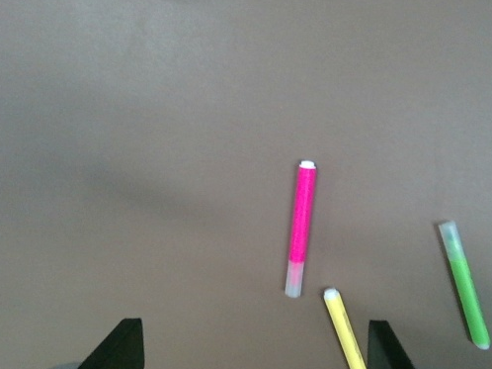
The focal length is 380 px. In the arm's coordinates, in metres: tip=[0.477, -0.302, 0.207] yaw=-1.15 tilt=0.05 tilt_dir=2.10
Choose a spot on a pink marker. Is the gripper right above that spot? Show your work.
Pink marker: at (301, 225)
Spot straight below the gripper: (281, 240)
Error right in the picture ~ 0.020 m
Error up in the picture ~ 0.017 m
Picture right, in the arm's axes = (cos(yaw), sin(yaw)) = (cos(-1.15), sin(-1.15)) = (0.408, -0.913)
Picture up, in the arm's axes = (-sin(yaw), cos(yaw)) = (0.913, 0.408)
Move = error right * picture right + error up * picture up = 0.020 * (0.408, -0.913) + 0.017 * (0.913, 0.408) = (0.024, -0.011) m
New position = tip + move = (0.477, -0.302) + (0.024, -0.011) = (0.501, -0.313) m
Distance to move = sqrt(0.024**2 + (-0.011)**2) = 0.026 m
Lined up (within 0.02 m)? 0.026 >= 0.02, so no
